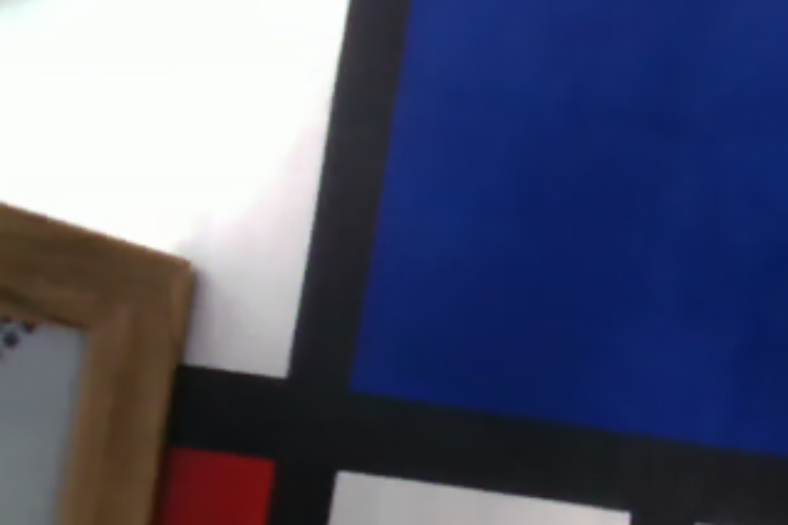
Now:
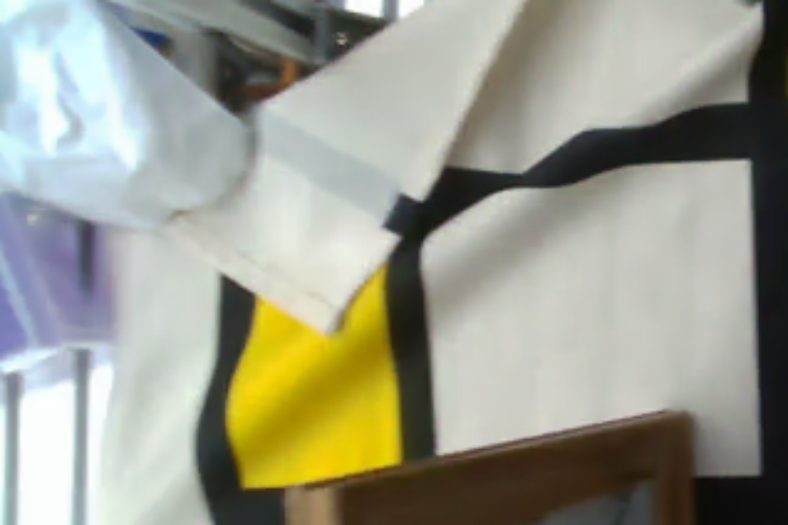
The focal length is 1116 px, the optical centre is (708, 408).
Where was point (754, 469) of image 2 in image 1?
[278, 369]
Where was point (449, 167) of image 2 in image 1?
out of view
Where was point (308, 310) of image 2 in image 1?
out of view
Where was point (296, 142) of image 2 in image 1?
out of view
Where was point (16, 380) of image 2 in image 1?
out of view
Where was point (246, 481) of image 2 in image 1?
out of view
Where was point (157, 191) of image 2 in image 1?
out of view
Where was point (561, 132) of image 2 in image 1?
out of view
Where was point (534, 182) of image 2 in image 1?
out of view
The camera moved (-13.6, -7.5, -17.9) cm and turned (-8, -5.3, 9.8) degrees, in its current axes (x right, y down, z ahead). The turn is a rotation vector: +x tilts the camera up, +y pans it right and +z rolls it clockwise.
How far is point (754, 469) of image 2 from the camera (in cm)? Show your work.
In image 1: (278, 369)
Lens distortion: small
With the camera's turn undone = (278, 369) rotated by (8, 5.3, -9.8) degrees = (375, 280)
Parallax in x = 375 - 754 = -379 px
Pixels from centre = 375 - 708 = -333 px
Depth = (focal length * move right - pixels from centre * move ahead) / parallax = (1116 * (-13.6) - (-333) * (-17.9)) / (-379) = (-15177.6 - 5960.7) / (-379) = -21138.3 / (-379) = 55.8 cm
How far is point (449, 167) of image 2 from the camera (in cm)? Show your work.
In image 1: out of view, so can't triangulate
Depth by eye ≈ 55.6 cm
